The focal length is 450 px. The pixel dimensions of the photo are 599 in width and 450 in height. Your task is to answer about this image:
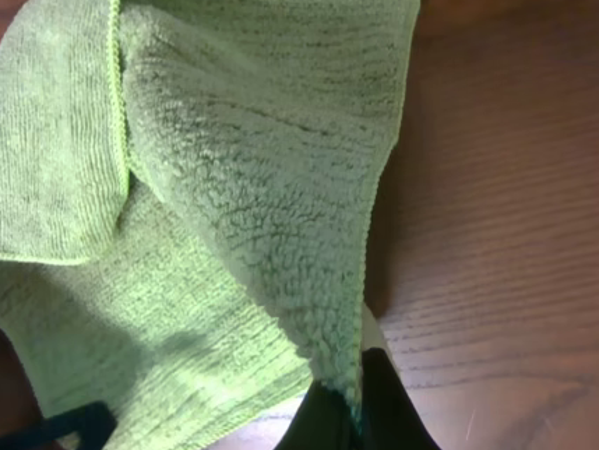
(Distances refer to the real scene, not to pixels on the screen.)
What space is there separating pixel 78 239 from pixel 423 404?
0.188 metres

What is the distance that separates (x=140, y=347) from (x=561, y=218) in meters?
0.217

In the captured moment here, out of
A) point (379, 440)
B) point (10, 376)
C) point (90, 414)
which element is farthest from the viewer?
point (10, 376)

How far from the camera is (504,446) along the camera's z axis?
223 millimetres

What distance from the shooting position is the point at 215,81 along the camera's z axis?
0.192 metres

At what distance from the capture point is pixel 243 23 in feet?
0.697

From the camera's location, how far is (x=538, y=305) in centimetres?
20.9

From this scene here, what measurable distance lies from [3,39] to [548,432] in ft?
1.070

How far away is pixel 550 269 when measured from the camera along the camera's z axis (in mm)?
205

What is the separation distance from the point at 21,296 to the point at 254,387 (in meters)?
0.130

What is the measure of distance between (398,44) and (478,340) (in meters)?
0.147

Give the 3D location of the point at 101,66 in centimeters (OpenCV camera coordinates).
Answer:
(-8.4, -6.8, 20.3)

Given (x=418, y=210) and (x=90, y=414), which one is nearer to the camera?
(x=418, y=210)

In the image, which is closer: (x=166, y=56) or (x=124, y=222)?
(x=166, y=56)

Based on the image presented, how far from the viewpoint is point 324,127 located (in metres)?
0.189

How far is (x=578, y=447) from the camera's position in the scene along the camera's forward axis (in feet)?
0.708

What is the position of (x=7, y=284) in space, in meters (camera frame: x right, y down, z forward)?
(-0.148, 0.030, 0.249)

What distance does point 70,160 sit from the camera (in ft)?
0.702

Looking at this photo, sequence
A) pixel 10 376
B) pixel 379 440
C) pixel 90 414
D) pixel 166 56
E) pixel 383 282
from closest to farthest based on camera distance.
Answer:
pixel 379 440
pixel 166 56
pixel 383 282
pixel 90 414
pixel 10 376

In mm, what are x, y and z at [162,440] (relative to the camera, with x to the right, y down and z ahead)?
(-69, 110, 241)

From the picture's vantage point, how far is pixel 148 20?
199 mm

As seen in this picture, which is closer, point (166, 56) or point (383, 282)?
point (166, 56)

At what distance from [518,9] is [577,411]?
0.197 meters
